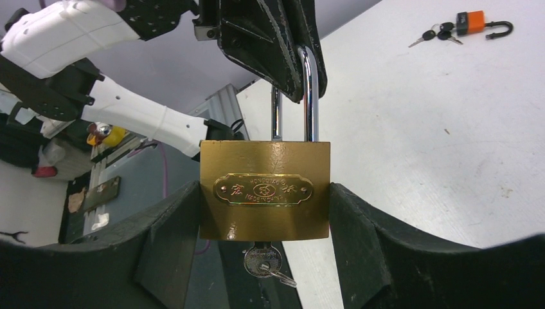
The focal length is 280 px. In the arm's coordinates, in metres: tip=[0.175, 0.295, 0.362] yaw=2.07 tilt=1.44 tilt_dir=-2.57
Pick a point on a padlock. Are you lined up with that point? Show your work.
Padlock: at (263, 177)
Where the gripper would land if lowered straight down: (264, 188)
Offset right in the picture ≈ 0.006 m
Offset up in the picture ≈ 0.000 m
Picture right, in the arm's axes = (cos(yaw), sin(yaw)) = (cos(2.07), sin(2.07)) = (-0.479, 0.878)
Picture up, in the arm's axes = (-sin(yaw), cos(yaw)) = (-0.878, -0.479)
Move = offset right × picture right + offset up × picture up = 0.006 × (-0.479, 0.878) + 0.000 × (-0.878, -0.479) = (-0.003, 0.005) m
Target = tip + move = (0.175, 0.295) + (-0.003, 0.005) = (0.172, 0.300) m
Length of the move = √((-0.003)² + 0.005²) = 0.006 m
Lined up (within 0.02 m)? 0.006 < 0.02, so yes
